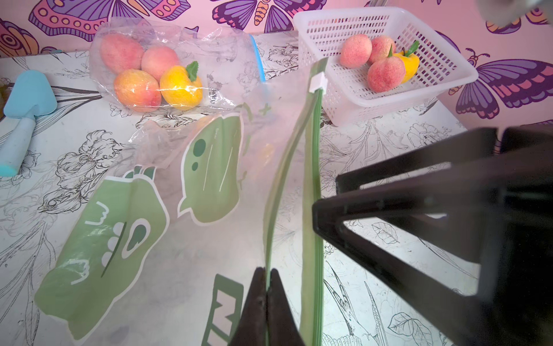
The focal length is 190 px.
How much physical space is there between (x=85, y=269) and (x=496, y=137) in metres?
0.402

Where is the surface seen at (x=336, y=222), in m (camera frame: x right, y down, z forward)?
(0.032, 0.023, 0.090)

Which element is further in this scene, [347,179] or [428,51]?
[428,51]

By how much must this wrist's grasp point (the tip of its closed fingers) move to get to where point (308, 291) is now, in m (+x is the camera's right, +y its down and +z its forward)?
(0.021, 0.008, 0.004)

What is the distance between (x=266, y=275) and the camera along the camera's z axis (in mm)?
86

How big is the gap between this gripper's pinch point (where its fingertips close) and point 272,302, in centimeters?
2.4

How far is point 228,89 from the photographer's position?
43.1cm

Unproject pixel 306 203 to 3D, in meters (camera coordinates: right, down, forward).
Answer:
(0.021, 0.017, 0.106)

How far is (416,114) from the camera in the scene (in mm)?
492

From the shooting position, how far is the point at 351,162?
39.5 centimetres

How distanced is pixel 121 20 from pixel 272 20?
373 millimetres

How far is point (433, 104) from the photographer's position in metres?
0.522

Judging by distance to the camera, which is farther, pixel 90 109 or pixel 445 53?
pixel 445 53

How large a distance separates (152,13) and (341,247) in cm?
58.7

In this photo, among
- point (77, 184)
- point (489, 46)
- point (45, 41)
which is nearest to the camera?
point (77, 184)

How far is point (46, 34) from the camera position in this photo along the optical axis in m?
0.399

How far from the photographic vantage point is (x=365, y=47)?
1.538 feet

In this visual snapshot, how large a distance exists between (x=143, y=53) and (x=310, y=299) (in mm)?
448

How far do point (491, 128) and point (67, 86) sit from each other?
1.896ft

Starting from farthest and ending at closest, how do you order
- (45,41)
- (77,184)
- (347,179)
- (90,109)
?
(45,41) > (90,109) > (77,184) > (347,179)

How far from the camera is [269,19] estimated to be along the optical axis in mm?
557

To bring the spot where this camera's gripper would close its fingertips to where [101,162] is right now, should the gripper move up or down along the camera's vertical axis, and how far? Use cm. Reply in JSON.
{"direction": "up", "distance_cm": 6.0}

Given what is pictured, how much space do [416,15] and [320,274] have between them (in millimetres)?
780

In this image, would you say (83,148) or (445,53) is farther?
(445,53)

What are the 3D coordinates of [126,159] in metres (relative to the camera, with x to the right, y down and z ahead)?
(-0.232, -0.015, 0.319)

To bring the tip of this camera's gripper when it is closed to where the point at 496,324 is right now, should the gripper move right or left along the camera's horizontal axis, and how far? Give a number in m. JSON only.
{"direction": "right", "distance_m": 0.071}

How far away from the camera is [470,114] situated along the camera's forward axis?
20.17 inches
